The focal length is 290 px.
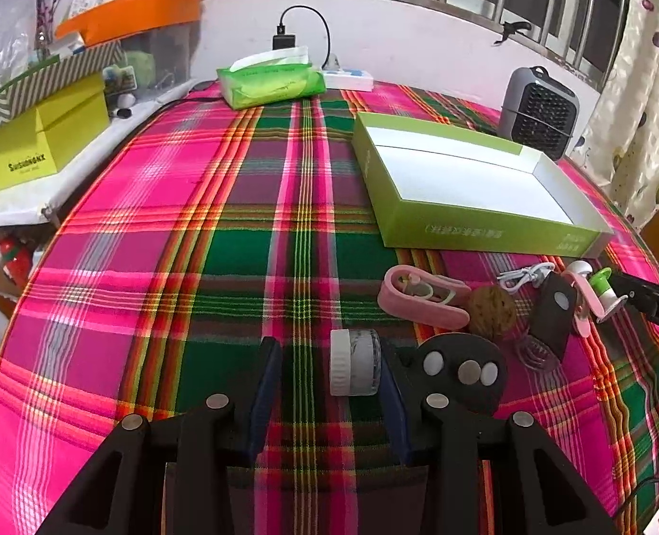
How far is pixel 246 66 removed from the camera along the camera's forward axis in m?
0.304

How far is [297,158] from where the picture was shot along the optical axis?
0.790ft

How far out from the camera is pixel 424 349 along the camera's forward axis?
0.375ft

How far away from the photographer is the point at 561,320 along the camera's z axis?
0.124 meters

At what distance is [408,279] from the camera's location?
14.4 cm

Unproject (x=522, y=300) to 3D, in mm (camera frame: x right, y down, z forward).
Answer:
(125, 21, 159)

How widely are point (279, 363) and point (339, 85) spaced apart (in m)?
0.462

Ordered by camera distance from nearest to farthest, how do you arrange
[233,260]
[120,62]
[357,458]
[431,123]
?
[357,458], [233,260], [431,123], [120,62]

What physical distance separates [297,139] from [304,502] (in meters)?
0.281

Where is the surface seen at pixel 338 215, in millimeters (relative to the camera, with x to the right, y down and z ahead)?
(6, -34, 191)

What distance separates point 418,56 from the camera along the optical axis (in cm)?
48.7

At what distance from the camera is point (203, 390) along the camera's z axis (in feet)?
0.362

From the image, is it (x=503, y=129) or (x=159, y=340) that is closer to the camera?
(x=159, y=340)

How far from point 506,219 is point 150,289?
0.215 metres

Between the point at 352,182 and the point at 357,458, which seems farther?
the point at 352,182

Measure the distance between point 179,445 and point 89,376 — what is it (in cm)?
9.5

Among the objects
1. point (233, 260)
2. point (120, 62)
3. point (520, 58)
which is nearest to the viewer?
point (233, 260)

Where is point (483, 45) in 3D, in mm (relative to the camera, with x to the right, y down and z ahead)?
(342, -493, 441)

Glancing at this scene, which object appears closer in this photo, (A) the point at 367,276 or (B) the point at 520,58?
(A) the point at 367,276

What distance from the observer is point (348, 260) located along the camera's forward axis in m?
0.167

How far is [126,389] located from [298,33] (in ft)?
2.118

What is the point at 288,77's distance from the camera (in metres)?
0.327

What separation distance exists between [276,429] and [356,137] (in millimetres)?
232
